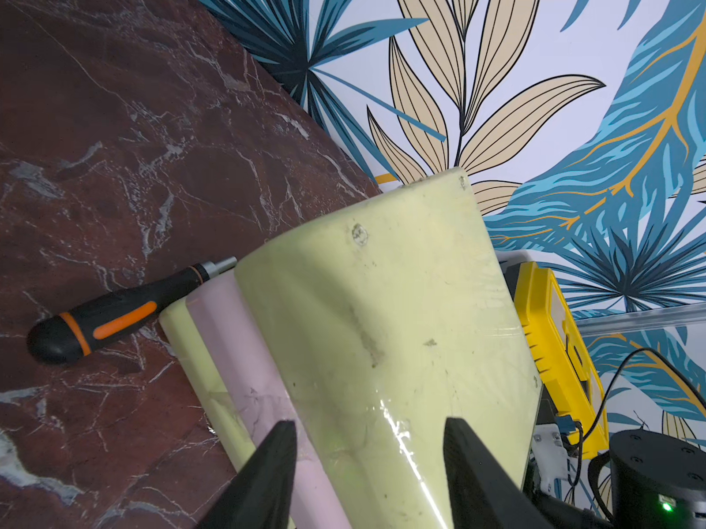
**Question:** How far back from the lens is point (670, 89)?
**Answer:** approximately 34.3 centimeters

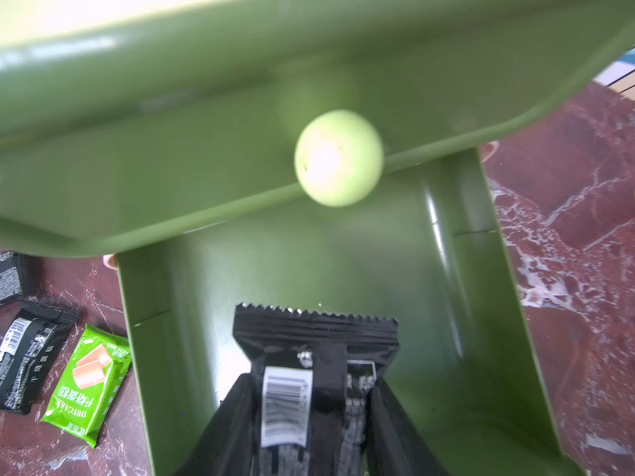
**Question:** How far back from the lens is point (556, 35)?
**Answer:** approximately 6.8 centimeters

